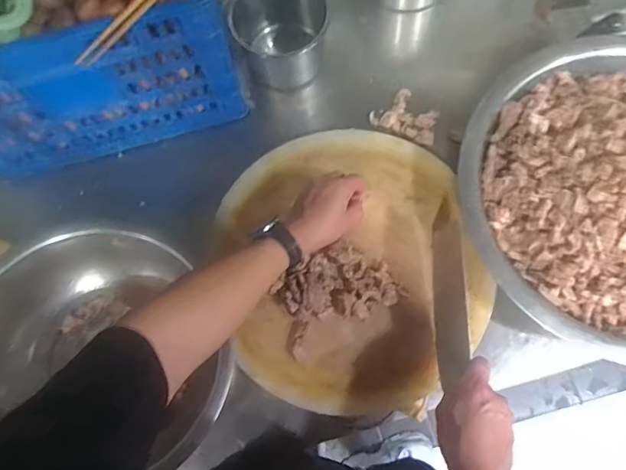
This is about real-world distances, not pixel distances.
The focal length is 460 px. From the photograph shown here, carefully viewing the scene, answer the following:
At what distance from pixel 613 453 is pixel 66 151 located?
150.4cm

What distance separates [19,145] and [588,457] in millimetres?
1507

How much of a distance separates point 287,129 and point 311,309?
368 millimetres

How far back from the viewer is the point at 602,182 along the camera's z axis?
55.2 cm

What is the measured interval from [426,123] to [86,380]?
607 mm

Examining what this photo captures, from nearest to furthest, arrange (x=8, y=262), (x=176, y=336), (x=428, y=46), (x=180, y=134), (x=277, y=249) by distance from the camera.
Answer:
(x=176, y=336), (x=277, y=249), (x=8, y=262), (x=180, y=134), (x=428, y=46)

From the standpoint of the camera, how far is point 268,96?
0.798 metres

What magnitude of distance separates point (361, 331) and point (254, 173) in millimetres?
277

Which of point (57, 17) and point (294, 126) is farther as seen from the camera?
point (294, 126)

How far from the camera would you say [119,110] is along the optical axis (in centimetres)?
69.0

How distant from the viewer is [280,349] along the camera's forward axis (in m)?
0.627

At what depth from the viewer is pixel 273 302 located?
635mm

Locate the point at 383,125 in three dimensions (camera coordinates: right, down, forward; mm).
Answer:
(117, -180, 763)

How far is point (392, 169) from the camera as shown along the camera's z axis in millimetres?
701

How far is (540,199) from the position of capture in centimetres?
58.3

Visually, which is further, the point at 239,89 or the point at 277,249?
the point at 239,89

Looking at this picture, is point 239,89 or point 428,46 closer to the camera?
point 239,89

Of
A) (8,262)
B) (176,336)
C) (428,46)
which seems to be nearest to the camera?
(176,336)

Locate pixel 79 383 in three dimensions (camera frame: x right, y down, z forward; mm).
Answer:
(-199, 126, 393)

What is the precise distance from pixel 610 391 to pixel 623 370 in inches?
2.73

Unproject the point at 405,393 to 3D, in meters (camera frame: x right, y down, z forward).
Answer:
(0.125, 0.214, 0.623)

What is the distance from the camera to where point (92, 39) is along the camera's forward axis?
522mm

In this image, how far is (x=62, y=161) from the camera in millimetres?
745
